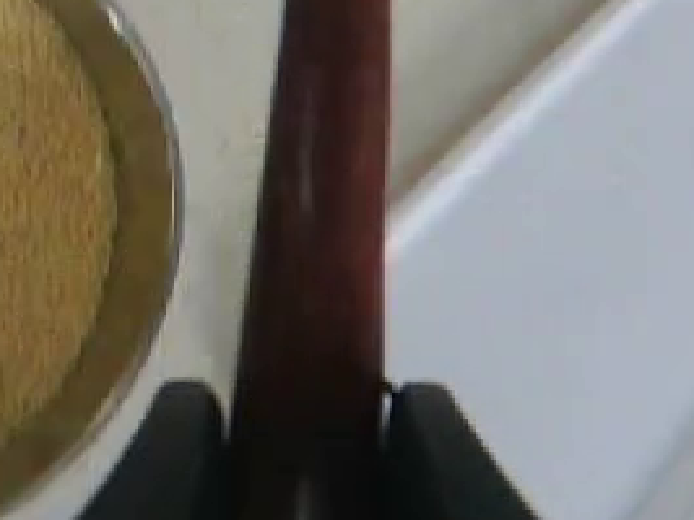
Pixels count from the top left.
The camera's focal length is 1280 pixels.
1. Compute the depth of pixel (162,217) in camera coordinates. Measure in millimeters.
Maybe 278 mm.
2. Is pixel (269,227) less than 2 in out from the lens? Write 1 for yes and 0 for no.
0
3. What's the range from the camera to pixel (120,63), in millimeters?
Somewhere near 273 mm.
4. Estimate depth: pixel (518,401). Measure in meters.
0.448 m.
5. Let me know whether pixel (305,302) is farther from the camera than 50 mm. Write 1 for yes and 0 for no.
1
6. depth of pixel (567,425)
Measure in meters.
0.465 m, roughly.
